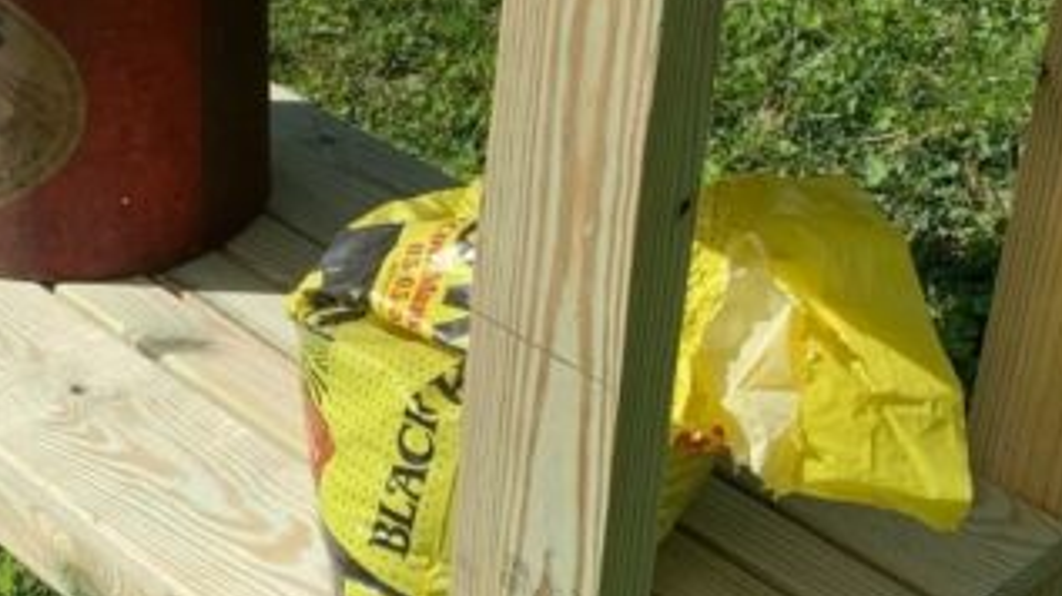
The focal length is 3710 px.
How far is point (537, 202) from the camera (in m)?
1.914
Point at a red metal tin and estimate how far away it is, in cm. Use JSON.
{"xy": [48, 8], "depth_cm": 258.6}
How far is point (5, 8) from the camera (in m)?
2.589
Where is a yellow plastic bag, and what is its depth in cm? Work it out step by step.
Pixel: (745, 383)
Edges: (309, 423), (933, 336)
Size in pixels = √((933 − 309)² + (423 − 336)²) = 630 px
Real size ≈ 38.7 cm
Distance = focal length × real size ÷ size in pixels = 3710 × 38.7 ÷ 630 = 227.9 cm
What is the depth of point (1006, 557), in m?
2.376
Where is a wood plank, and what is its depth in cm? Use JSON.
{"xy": [561, 493], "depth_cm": 197.5}
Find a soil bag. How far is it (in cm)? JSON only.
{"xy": [403, 413], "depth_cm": 228.6}
